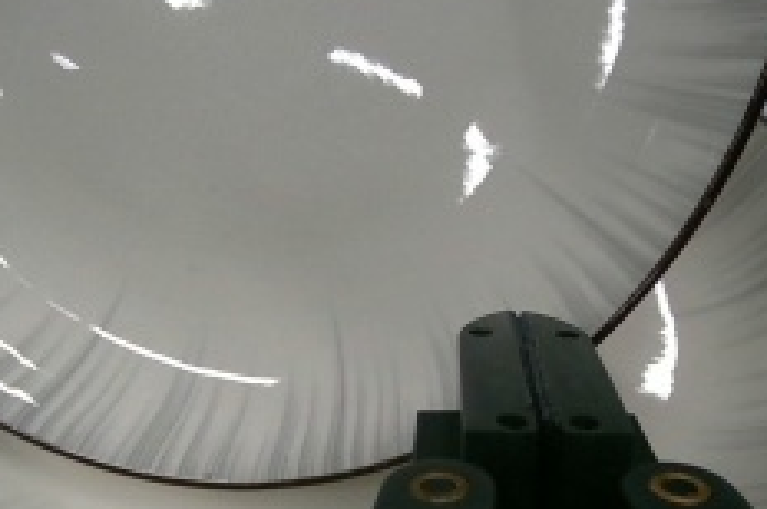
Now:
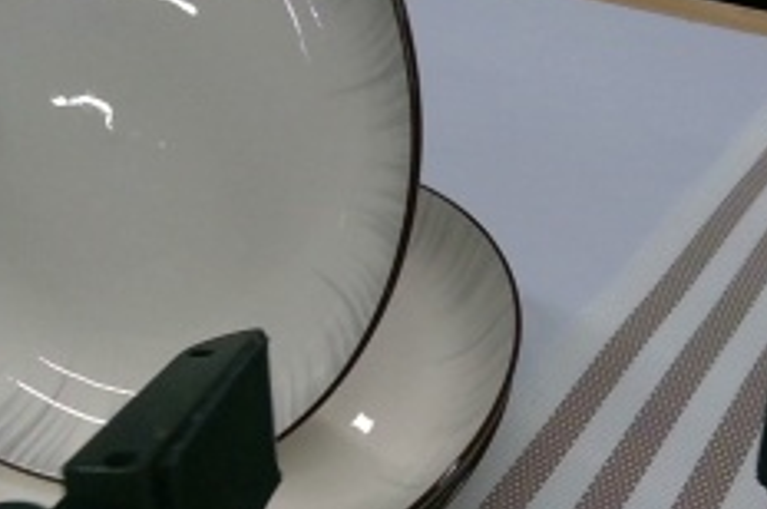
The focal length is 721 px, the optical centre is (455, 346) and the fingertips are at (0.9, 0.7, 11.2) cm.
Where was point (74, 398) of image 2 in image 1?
[132, 328]
